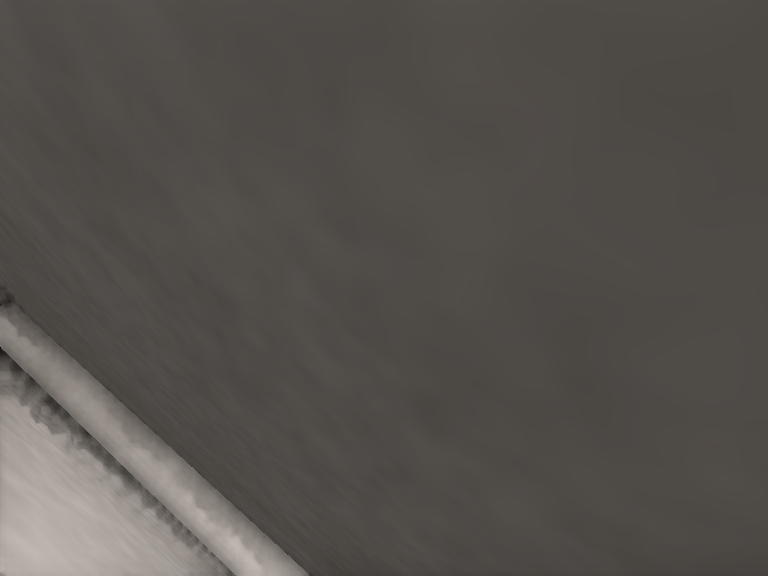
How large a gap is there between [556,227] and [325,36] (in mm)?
51

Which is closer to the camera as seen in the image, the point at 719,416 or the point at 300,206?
the point at 719,416

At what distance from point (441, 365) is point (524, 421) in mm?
25

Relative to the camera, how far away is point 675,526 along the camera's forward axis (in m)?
0.098

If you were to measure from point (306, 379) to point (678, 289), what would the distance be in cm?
14.7

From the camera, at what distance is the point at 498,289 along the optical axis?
0.084 meters

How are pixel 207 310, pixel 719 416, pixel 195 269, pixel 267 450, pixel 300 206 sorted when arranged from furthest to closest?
pixel 267 450, pixel 207 310, pixel 195 269, pixel 300 206, pixel 719 416

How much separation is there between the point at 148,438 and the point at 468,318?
128.2 cm

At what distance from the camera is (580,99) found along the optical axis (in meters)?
0.055

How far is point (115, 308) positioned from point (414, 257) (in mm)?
337

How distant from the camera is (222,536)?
102.3cm

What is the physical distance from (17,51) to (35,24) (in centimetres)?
3.0

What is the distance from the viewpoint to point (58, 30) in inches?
4.81

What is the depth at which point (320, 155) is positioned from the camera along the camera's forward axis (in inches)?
3.56

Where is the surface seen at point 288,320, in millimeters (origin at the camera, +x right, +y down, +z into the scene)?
(-35, 12, 154)

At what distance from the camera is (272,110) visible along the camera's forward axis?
90 mm

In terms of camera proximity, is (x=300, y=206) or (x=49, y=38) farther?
(x=49, y=38)

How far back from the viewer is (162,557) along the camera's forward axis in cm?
34.5

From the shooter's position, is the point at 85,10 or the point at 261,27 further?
the point at 85,10

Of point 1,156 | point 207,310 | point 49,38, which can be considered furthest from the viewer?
point 1,156

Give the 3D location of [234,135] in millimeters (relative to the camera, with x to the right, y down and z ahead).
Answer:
(-37, -38, 104)

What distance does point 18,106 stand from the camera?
0.596 ft

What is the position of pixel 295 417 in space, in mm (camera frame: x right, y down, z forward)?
(-48, 71, 229)
